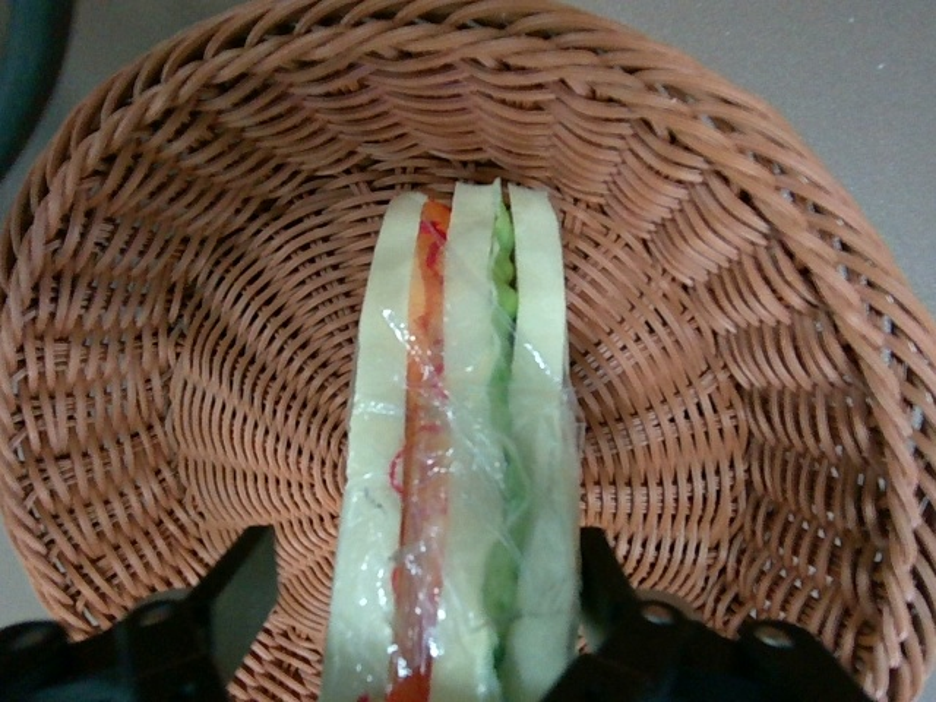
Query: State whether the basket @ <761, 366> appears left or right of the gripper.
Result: right
